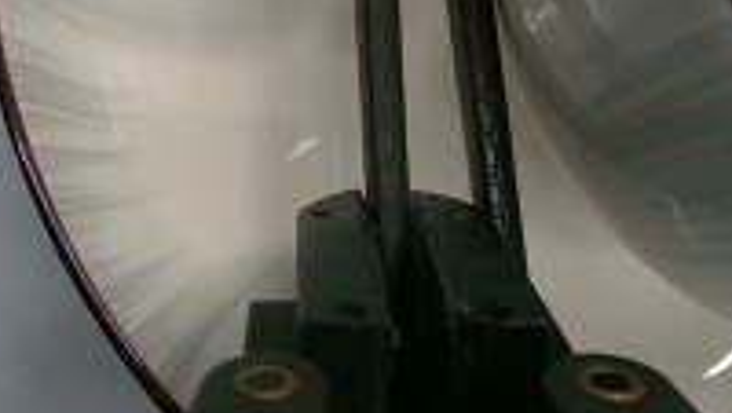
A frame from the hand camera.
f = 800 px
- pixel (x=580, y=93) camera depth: 9 cm
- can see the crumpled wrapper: no
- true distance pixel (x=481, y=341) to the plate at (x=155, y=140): 6 cm
